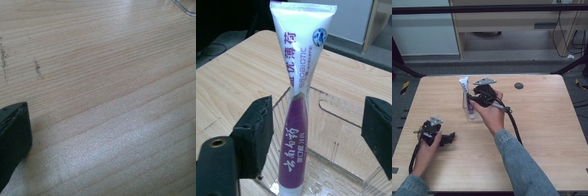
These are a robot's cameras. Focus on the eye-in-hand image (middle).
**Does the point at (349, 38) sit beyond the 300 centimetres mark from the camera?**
No

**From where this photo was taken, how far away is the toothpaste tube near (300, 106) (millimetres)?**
143 millimetres

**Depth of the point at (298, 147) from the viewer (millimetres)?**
164 millimetres

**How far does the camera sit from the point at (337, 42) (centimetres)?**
143 centimetres

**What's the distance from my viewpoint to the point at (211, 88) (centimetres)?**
35 centimetres

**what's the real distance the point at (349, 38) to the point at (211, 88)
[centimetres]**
127 centimetres

